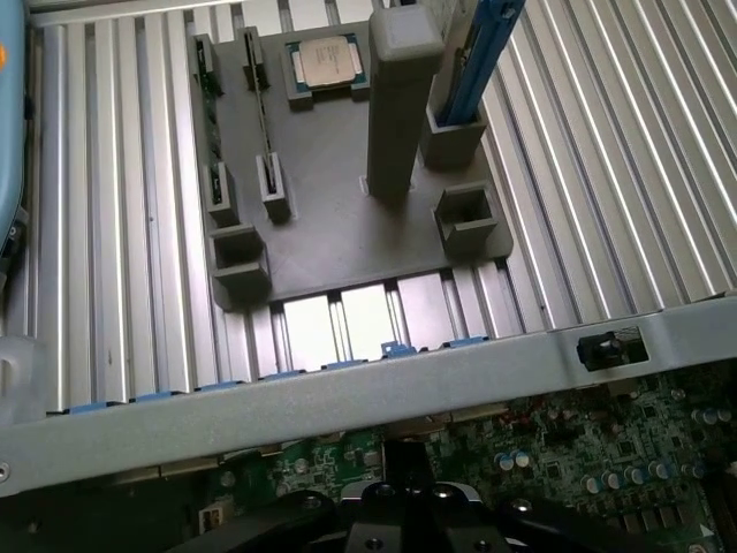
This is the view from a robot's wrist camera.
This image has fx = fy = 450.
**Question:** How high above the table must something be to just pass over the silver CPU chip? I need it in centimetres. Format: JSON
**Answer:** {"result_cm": 2.0}

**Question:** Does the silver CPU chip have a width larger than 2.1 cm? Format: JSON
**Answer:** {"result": true}

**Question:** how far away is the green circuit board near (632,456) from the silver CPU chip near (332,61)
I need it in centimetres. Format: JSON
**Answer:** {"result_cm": 33.6}

